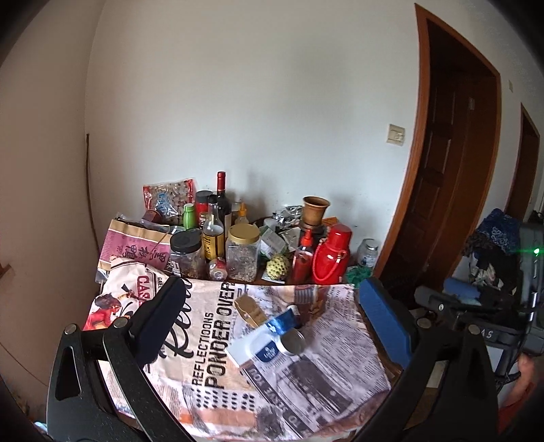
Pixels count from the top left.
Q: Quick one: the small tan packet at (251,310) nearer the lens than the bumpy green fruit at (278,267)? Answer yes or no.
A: Yes
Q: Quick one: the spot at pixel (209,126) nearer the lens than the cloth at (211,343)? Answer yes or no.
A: No
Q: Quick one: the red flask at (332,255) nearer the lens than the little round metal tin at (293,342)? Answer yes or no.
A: No
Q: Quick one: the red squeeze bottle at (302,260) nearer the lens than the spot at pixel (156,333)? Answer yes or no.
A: No
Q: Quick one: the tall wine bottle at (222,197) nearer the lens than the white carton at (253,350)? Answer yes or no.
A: No
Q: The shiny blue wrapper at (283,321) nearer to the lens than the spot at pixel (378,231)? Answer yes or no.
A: Yes
